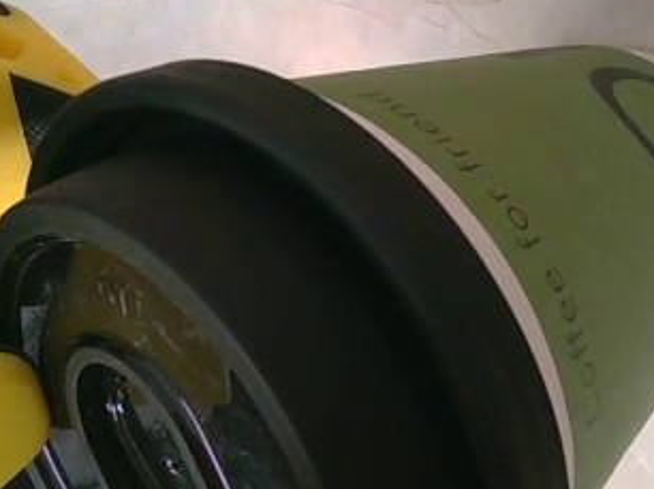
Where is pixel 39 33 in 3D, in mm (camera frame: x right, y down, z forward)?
(-56, -41, 172)

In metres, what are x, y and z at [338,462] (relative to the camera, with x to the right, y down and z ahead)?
(0.001, 0.019, 0.074)

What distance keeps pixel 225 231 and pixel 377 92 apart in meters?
0.029

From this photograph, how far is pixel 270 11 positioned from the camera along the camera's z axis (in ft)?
0.786

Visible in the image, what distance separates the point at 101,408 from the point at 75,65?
0.273 feet

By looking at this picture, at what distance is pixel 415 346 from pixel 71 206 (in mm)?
38

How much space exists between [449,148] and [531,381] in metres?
0.028

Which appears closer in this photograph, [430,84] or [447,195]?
[447,195]

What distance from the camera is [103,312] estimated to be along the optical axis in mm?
96

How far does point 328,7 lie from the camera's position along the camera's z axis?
0.224 meters

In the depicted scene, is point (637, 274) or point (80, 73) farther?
point (80, 73)

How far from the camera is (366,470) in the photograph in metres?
0.075

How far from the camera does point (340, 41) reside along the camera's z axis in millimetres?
223

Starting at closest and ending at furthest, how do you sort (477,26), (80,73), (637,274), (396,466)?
(396,466) → (637,274) → (80,73) → (477,26)

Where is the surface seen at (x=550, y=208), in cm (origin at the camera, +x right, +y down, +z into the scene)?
(2.6, -0.4, 9.5)

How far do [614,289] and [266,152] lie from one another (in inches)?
1.76

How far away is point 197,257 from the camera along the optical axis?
7.9 cm

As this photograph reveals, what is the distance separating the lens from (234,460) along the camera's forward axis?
0.274 feet

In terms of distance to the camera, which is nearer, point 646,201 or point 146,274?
point 146,274

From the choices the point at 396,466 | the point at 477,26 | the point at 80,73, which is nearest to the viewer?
the point at 396,466

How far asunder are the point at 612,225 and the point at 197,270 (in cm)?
5.3

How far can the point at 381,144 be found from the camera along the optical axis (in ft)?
0.281

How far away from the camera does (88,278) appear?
0.096 metres
